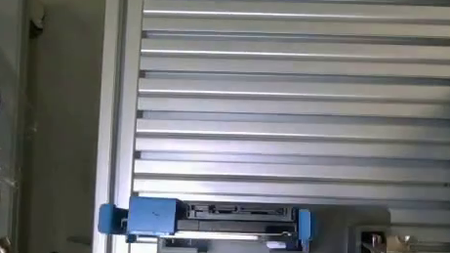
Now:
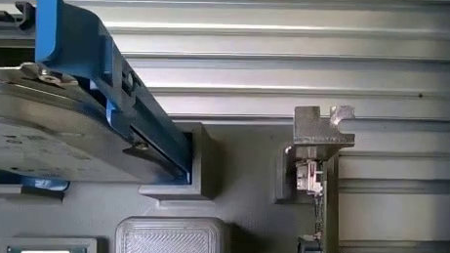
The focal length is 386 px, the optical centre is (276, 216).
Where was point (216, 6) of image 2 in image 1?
[308, 122]
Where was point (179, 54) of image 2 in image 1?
[283, 154]
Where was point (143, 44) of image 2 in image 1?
[260, 147]
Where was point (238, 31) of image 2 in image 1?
[323, 139]
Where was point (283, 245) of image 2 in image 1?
out of view
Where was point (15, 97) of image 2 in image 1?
[270, 240]
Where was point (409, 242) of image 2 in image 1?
out of view
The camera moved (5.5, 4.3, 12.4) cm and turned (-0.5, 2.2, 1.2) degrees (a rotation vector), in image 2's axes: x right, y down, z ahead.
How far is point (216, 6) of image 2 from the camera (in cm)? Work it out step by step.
In image 1: (308, 122)
Lens distortion: small
Without the rotation = (308, 122) rotated by (0.5, -2.2, -1.2) degrees = (291, 118)
Parallax in y = 118 - 6 = 112 px
Pixels from centre = 118 - 216 = -98 px
Depth = (focal length * move down - pixels from centre * move ahead) / parallax = (386 * 4.3 - (-98) * 12.4) / 112 = (1659.8 - (-1215.2)) / 112 = 2875 / 112 = 25.7 cm
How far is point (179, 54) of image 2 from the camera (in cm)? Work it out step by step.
In image 1: (283, 154)
Lens distortion: small
Without the rotation = (283, 154) rotated by (0.5, -2.2, -1.2) degrees = (267, 151)
Parallax in y = 151 - 54 = 97 px
Pixels from centre = 151 - 216 = -65 px
Depth = (focal length * move down - pixels from centre * move ahead) / parallax = (386 * 4.3 - (-65) * 12.4) / 97 = (1659.8 - (-806)) / 97 = 2465.8 / 97 = 25.4 cm
